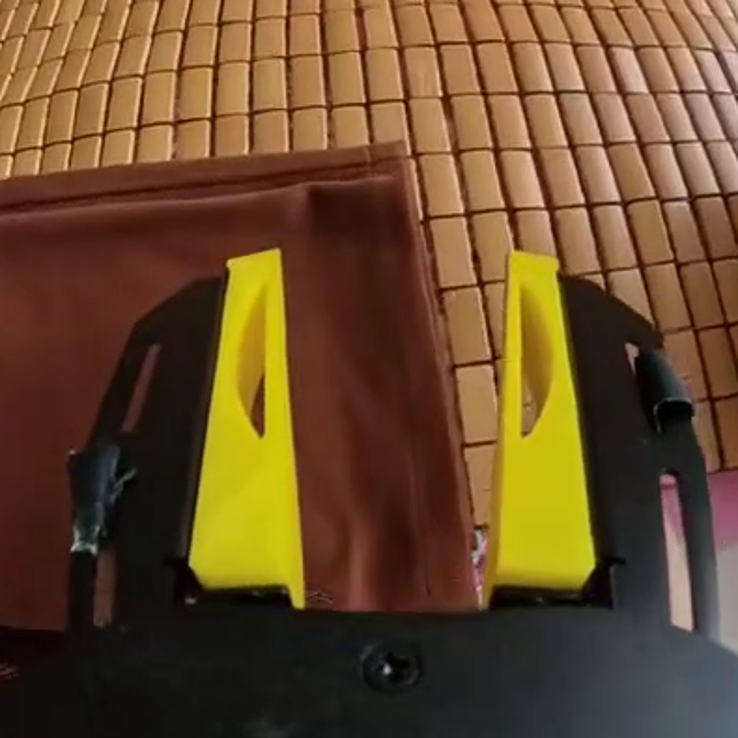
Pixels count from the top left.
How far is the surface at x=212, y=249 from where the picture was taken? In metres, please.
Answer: ~0.279 metres.
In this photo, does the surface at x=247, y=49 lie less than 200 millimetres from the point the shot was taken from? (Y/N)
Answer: N.
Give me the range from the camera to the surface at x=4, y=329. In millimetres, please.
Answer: ~276 millimetres.
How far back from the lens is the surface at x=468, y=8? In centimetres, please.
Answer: ~31.6 centimetres.
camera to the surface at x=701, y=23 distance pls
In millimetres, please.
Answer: ~314 millimetres.
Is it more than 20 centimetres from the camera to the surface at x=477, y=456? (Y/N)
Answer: Y.
